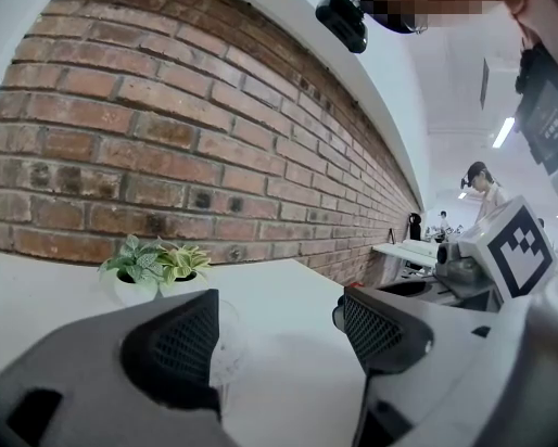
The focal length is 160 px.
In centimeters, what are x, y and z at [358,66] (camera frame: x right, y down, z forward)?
(25.9, -50.0, 36.2)

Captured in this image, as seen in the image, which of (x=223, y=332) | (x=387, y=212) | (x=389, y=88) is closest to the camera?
(x=223, y=332)

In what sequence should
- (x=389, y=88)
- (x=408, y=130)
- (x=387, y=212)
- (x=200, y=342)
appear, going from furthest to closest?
1. (x=387, y=212)
2. (x=408, y=130)
3. (x=389, y=88)
4. (x=200, y=342)

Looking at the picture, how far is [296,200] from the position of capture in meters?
0.489

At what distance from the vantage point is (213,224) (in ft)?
1.124

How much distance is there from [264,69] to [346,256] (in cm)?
84.4

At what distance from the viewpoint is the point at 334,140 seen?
557 mm

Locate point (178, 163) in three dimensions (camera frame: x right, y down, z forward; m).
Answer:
(-0.191, -0.112, 0.270)

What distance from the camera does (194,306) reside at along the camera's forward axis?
71mm

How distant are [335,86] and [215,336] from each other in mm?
777

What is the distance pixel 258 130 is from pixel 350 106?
511mm

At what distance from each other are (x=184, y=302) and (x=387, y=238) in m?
1.609

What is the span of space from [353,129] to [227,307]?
0.793 meters

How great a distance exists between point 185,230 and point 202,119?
227 millimetres

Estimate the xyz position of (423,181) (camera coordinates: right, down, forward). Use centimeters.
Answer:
(174.1, -47.0, 154.7)

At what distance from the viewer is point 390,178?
42.83 inches

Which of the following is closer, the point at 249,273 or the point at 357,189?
the point at 249,273

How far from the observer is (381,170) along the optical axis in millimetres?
934

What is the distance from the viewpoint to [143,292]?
0.172 meters

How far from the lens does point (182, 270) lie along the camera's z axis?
0.199 metres

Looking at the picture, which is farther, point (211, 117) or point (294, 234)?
point (294, 234)

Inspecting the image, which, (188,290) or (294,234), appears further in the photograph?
(294,234)

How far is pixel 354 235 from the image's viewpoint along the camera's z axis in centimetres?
81.7
